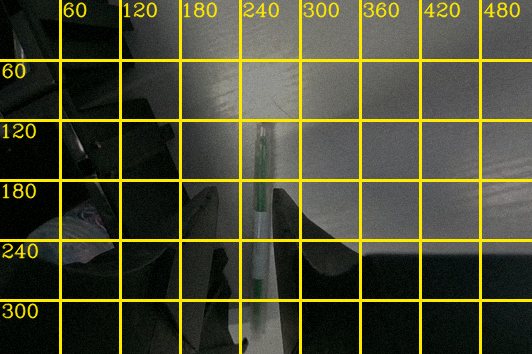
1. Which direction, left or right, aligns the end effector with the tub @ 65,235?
left
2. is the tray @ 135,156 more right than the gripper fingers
no
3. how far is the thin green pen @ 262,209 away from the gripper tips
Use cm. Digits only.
6.6
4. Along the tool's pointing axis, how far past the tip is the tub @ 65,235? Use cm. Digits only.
0.5
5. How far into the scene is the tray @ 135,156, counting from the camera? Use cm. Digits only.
17.6
